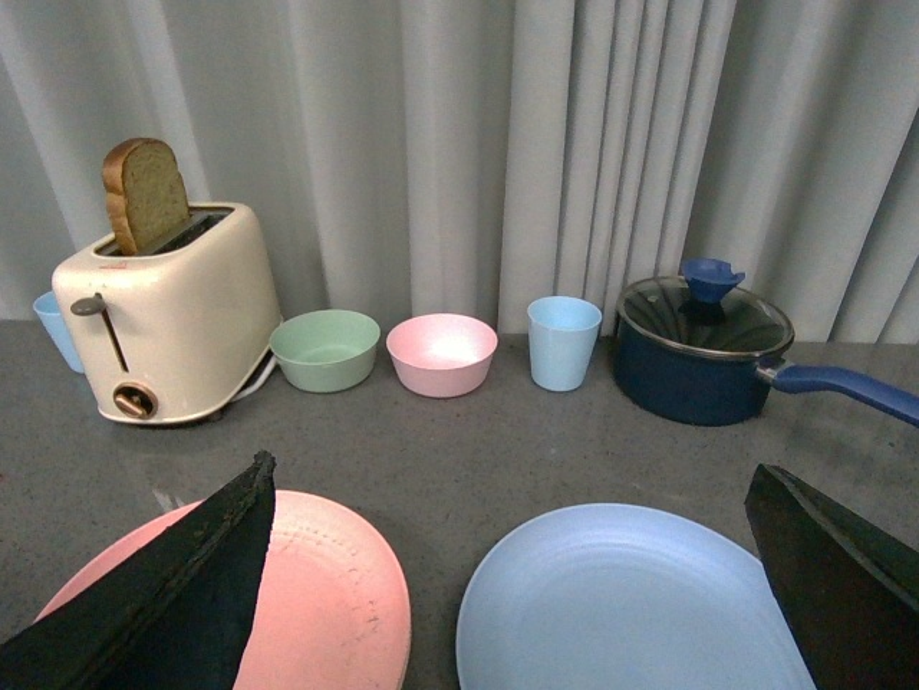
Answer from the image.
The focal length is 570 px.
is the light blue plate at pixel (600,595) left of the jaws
no

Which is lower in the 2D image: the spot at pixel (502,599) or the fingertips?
The spot at pixel (502,599) is lower in the 2D image.

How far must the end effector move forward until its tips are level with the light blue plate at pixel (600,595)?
7.0 inches more.

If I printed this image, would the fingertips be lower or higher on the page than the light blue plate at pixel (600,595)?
In the image, the fingertips appear higher than the light blue plate at pixel (600,595).

